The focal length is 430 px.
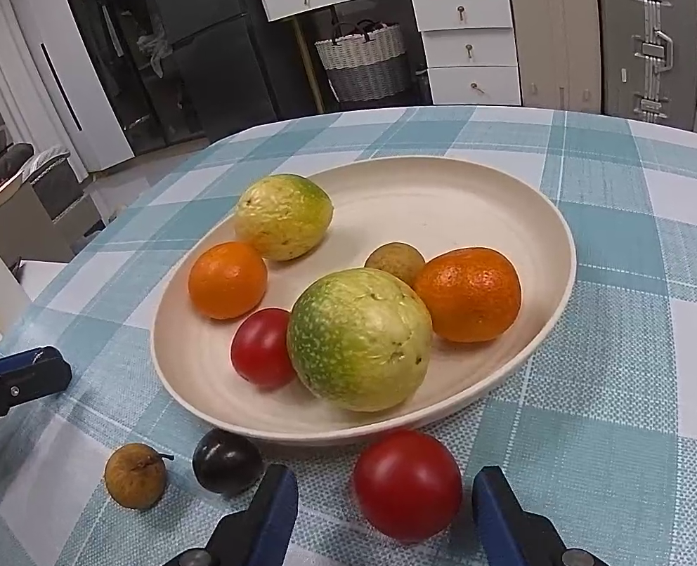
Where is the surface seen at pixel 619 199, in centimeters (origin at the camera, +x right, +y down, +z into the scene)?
(17.6, -6.4, 24.4)

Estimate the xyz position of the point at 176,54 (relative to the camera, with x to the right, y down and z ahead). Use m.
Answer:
(-0.942, -1.296, 1.996)

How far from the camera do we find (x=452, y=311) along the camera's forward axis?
15.6cm

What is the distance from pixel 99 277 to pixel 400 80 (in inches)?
69.23

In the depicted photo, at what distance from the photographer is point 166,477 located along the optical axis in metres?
0.163

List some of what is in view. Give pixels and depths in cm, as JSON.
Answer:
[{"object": "cream plate", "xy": [532, 225], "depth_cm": 20.9}, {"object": "brown longan", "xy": [395, 261], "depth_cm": 18.7}, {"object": "loose red tomato", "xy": [407, 484], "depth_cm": 10.6}, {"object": "small tomato", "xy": [263, 347], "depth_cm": 17.1}, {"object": "loose longan", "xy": [136, 475], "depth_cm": 14.3}]

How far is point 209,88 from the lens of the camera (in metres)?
2.083

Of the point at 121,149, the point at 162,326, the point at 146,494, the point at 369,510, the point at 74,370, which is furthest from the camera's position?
the point at 121,149

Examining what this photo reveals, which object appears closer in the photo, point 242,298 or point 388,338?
point 388,338

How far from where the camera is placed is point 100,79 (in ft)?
8.024

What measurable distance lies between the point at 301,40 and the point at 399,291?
2.118 metres

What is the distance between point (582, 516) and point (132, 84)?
3132mm

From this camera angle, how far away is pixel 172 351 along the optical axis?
195 mm

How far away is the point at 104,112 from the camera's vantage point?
263.7 centimetres

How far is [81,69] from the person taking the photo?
240.1 centimetres

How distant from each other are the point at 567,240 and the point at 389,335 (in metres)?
0.100

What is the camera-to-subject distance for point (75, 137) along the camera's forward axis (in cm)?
293.0

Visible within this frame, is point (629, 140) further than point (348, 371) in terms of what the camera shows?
Yes
